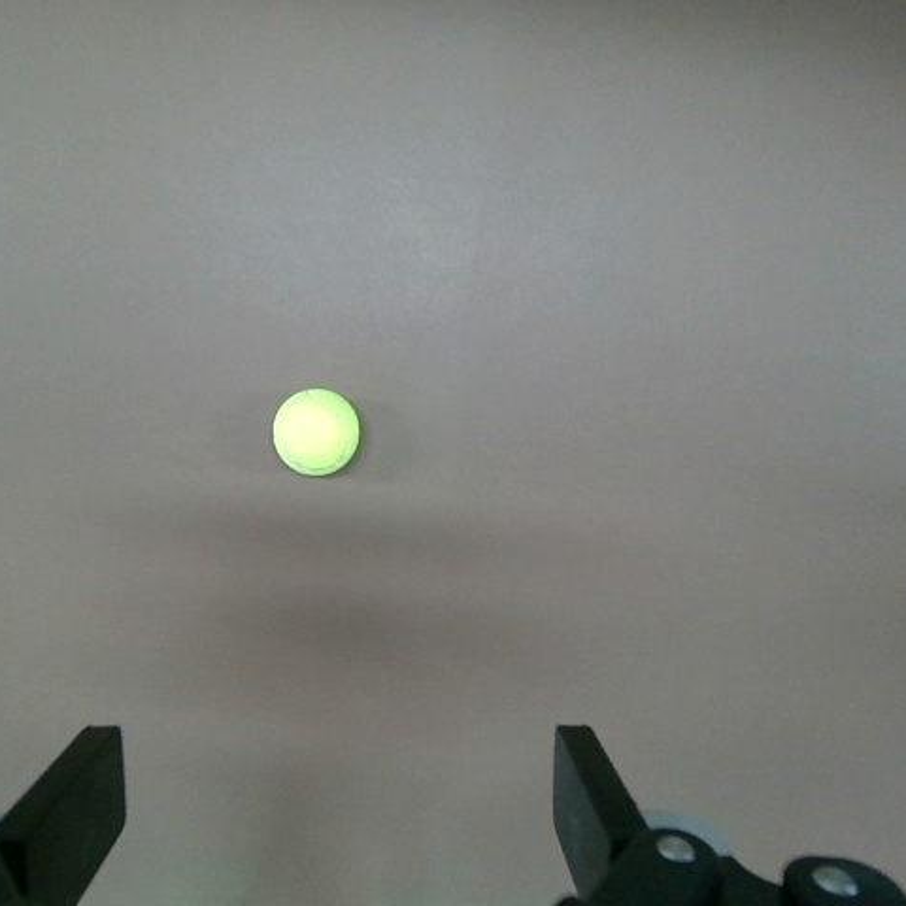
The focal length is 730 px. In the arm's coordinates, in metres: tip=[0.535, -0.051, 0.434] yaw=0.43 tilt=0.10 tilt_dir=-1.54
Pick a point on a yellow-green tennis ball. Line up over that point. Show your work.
Yellow-green tennis ball: pixel (316, 429)
Going straight down, the gripper lands at: (394, 443)
Gap right in the picture ≈ -0.058 m
Gap up in the picture ≈ 0.018 m
Picture right, in the arm's axes = (cos(yaw), sin(yaw)) = (cos(0.43), sin(0.43)) = (0.909, 0.417)
Picture up, in the arm's axes = (-sin(yaw), cos(yaw)) = (-0.417, 0.909)
Move = gap right × picture right + gap up × picture up = -0.058 × (0.909, 0.417) + 0.018 × (-0.417, 0.909) = (-0.060, -0.008) m
Goal = tip + move = (0.535, -0.051) + (-0.060, -0.008) = (0.475, -0.059) m
Distance to move = √((-0.060)² + (-0.008)²) = 0.061 m
Lined up before the move (within 0.02 m)? 0.061 ≥ 0.02, so no
